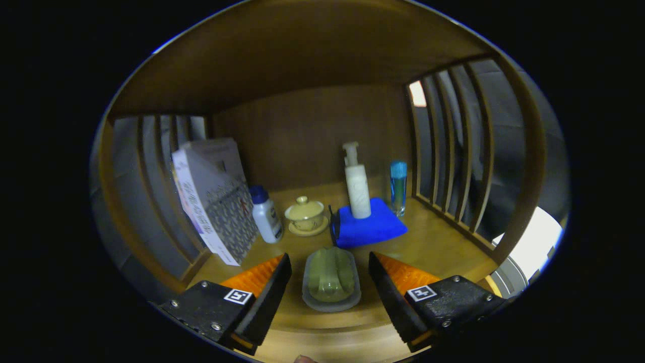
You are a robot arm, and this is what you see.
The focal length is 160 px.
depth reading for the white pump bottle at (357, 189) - 329 millimeters
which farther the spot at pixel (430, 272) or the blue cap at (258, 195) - the blue cap at (258, 195)
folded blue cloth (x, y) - (368, 227)
